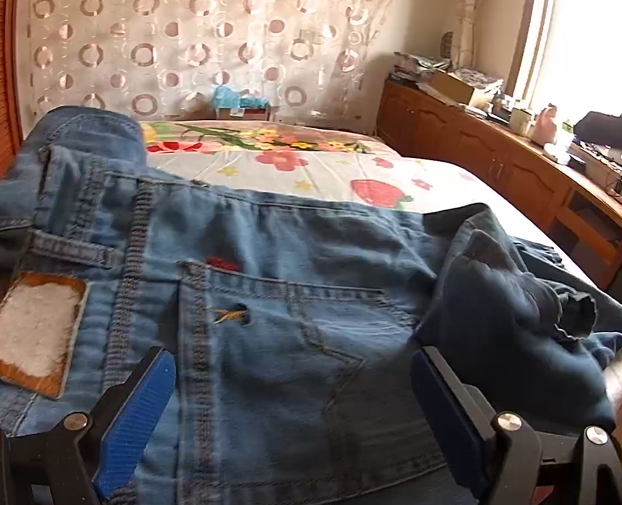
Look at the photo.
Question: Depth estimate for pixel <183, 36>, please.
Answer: around 157.9 cm

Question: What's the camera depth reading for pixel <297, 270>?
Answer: around 23.4 cm

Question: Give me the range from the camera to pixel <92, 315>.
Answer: around 15.5 cm

